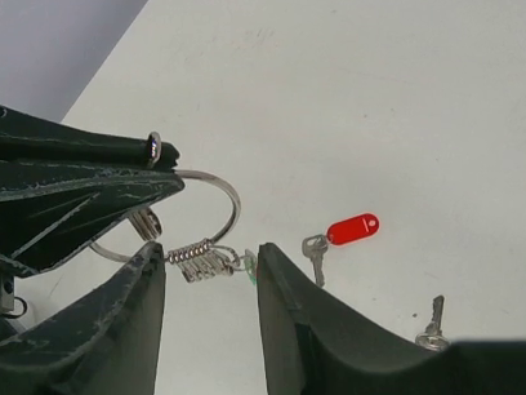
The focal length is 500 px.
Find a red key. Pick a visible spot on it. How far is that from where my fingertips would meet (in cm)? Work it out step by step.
Where the fingertips would meet: pixel (211, 254), depth ≈ 14.9 cm
Red key: pixel (361, 226), depth ≈ 46.3 cm
Ahead = object depth − fingertip depth = 46.3 − 14.9 = 31.4 cm
Right of the fingertips ≈ 13.6 cm
Down from the fingertips ≈ 1.2 cm
Straight-line distance = √(ahead² + right² + down²) = √(31.4² + 13.6² + 1.2²) = 34.2 cm
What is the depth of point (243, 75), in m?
0.64
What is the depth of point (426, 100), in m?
0.49
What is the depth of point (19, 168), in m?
0.19
